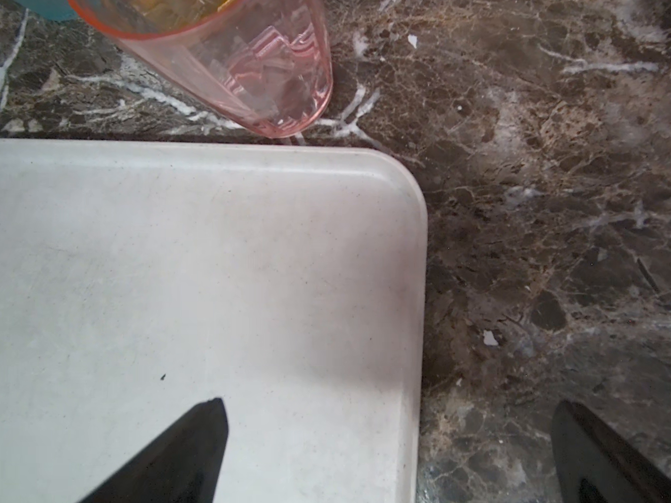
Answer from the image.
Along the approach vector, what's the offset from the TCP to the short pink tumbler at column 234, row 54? Approximately 6.7 cm.
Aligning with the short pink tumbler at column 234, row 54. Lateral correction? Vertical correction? Left: 5.4 cm, then up: 8.5 cm.
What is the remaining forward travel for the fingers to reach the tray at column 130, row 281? Approximately 8.8 cm.
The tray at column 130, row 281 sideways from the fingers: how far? Left: 14.0 cm.
